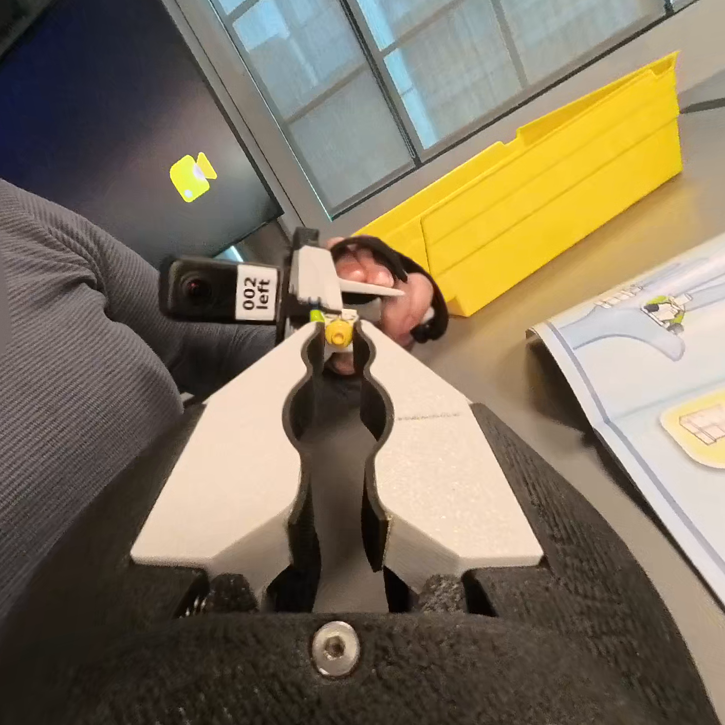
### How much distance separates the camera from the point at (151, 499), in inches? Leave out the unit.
2.8

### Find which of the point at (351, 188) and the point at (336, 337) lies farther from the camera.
point at (351, 188)

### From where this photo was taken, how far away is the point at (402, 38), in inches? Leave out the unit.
101.6

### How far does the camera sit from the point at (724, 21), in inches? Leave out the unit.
94.2

